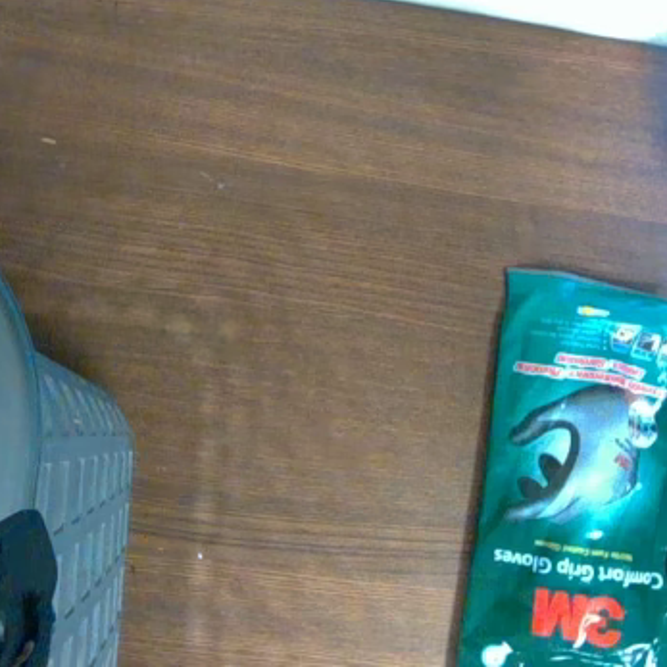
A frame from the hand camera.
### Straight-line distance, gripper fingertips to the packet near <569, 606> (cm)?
around 36.9 cm

